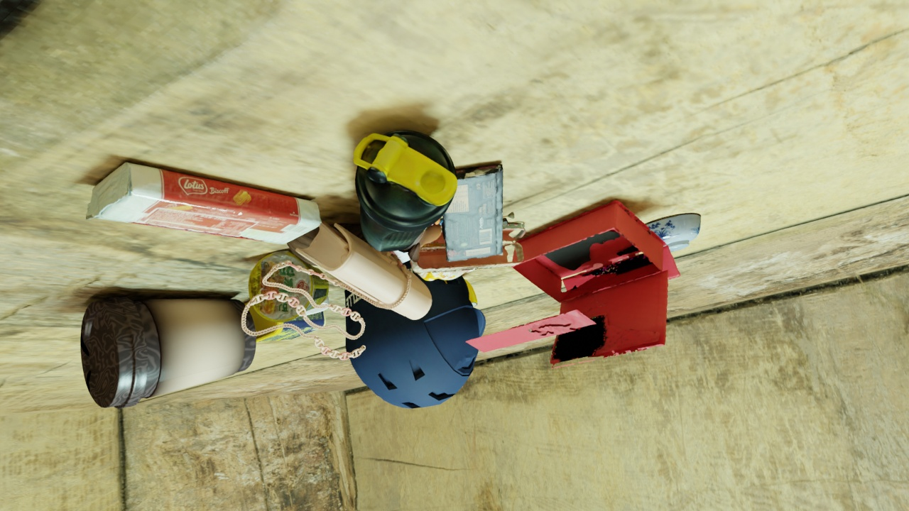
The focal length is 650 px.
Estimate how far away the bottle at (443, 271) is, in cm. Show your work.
Opposite edges: (412, 268), (476, 268)
Real span ≈ 9.9 cm
Apparent span = 476 - 412 = 64 px
Depth = focal length · real span / apparent span = 650 · 9.9 / 64 = 100.5 cm
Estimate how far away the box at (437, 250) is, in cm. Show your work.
Opposite edges: (412, 263), (520, 244)
Real span ≈ 16.2 cm
Apparent span = √((520 - 412)² + (263 - 244)²) = 110 px
Depth = focal length · real span / apparent span = 650 · 16.2 / 110 = 95.7 cm
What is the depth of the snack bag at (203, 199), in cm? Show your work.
Opposite edges: (93, 188), (320, 219)
Real span ≈ 24.0 cm
Apparent span = √((320 - 93)² + (219 - 188)²) = 229 px
Depth = focal length · real span / apparent span = 650 · 24.0 / 229 = 68.1 cm
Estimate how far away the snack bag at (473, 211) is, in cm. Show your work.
Opposite edges: (473, 165), (474, 258)
Real span ≈ 11.3 cm
Apparent span = √((474 - 473)² + (258 - 165)²) = 93 px
Depth = focal length · real span / apparent span = 650 · 11.3 / 93 = 79.0 cm
